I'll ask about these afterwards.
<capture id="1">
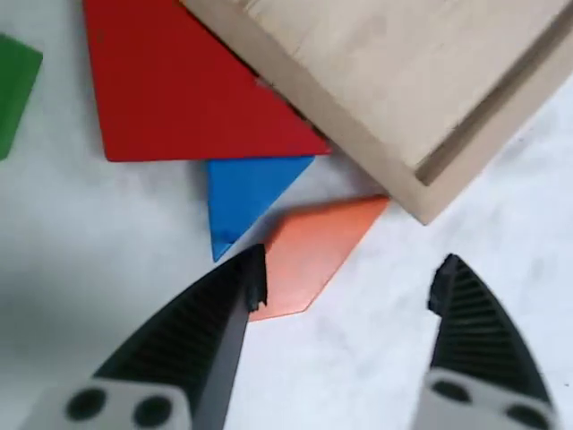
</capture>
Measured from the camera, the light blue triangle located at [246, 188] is 12.6 centimetres away.
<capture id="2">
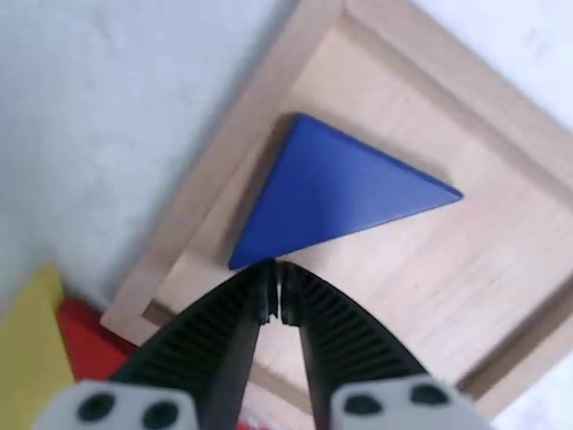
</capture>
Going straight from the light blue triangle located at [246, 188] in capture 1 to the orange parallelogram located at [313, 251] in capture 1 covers 3.3 centimetres.
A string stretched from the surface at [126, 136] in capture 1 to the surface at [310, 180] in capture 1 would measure 5.9 centimetres.
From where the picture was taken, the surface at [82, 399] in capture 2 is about 7.2 centimetres away.
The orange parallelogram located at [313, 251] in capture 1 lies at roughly 13.9 centimetres from the camera.
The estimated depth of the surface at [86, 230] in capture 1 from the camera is 13.6 centimetres.
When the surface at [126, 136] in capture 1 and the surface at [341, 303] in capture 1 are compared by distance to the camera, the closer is the surface at [126, 136] in capture 1.
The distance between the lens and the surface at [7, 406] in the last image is 13.6 centimetres.
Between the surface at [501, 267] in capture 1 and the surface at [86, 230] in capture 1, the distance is 14.8 centimetres.
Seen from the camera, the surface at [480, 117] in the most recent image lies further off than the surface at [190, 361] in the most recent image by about 2.0 centimetres.
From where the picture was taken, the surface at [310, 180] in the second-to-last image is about 13.8 centimetres away.
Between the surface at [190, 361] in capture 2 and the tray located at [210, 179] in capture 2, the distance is 4.9 centimetres.
